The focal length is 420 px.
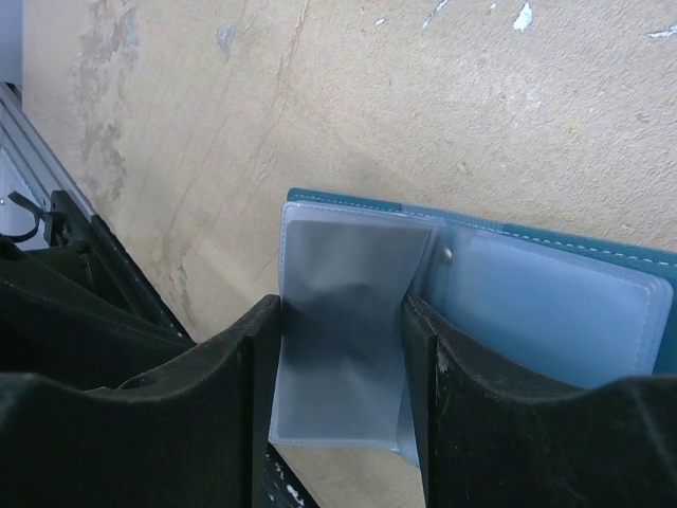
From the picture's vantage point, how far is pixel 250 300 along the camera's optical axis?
0.751 feet

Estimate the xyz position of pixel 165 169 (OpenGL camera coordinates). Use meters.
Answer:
(-0.117, 0.058, -0.269)

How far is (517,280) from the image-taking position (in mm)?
120

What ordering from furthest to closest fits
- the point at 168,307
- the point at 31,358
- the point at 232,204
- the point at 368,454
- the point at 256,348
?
the point at 168,307 > the point at 232,204 > the point at 368,454 > the point at 31,358 > the point at 256,348

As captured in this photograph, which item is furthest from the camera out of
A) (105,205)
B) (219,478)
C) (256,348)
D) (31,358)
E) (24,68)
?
(24,68)

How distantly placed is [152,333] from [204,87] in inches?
6.00

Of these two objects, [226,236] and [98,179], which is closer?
[226,236]

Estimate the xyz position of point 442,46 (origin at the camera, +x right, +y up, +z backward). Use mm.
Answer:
(33, 72, -139)

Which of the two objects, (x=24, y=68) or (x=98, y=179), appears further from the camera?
(x=24, y=68)

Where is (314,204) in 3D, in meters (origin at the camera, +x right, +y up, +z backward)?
(-0.010, 0.019, -0.141)

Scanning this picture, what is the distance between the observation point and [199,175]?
0.245 m

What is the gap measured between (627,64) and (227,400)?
0.127 metres

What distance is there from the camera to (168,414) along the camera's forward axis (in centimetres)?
5.3

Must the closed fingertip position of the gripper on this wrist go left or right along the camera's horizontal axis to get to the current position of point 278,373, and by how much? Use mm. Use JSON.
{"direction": "left", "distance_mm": 23}

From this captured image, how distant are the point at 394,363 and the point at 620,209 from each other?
0.086 meters

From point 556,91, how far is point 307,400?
5.13 inches

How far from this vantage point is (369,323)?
0.146 meters

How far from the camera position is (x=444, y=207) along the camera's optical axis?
0.147m

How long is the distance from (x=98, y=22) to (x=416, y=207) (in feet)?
0.987

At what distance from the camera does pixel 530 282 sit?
117 millimetres

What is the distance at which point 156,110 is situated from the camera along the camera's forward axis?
0.267m

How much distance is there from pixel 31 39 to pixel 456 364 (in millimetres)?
518

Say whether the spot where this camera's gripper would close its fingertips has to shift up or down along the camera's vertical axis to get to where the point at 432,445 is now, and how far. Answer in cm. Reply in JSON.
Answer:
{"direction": "down", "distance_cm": 2.8}

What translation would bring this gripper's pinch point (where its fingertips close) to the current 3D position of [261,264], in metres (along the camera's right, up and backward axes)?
(-0.043, 0.014, -0.068)

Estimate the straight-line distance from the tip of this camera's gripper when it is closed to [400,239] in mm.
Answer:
31

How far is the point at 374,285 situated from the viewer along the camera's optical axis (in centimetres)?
14.3

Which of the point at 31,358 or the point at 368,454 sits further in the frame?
the point at 368,454
